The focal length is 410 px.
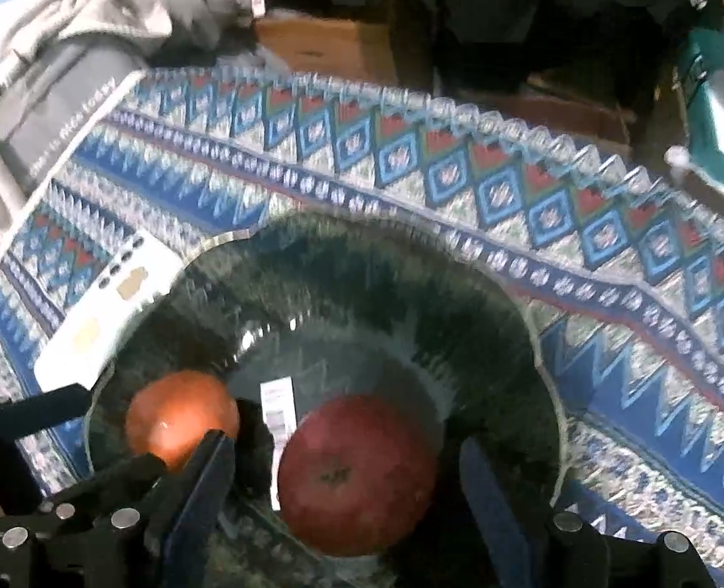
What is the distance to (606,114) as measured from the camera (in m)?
0.521

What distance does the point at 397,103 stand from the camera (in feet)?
0.903

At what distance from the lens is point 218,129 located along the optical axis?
1.057ft

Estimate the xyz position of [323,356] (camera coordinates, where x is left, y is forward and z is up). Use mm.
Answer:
(22, 228, -35)

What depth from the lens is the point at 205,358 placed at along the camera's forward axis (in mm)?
242

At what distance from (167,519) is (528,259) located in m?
0.216

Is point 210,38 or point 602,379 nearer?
point 602,379

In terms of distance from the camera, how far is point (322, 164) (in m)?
0.284

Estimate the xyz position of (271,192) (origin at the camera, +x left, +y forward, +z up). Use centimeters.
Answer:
(6.6, 29.1, 7.7)

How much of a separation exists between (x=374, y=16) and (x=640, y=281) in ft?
2.093

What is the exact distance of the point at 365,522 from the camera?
0.135 meters

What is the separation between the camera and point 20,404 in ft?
0.436

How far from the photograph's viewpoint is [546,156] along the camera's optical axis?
0.770 ft

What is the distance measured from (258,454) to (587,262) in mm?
215

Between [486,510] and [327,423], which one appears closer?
[486,510]

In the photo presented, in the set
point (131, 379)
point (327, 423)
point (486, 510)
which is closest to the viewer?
point (486, 510)

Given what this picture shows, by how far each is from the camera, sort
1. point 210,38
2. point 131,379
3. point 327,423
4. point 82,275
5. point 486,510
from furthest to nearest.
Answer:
point 210,38, point 82,275, point 131,379, point 327,423, point 486,510

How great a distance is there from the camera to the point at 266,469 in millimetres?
205

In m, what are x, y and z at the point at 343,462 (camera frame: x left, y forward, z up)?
(0.007, 0.144, -0.063)

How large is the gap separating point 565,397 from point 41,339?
0.405 metres

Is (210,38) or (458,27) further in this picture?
(210,38)

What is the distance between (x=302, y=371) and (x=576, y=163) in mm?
217

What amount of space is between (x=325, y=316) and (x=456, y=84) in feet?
2.011
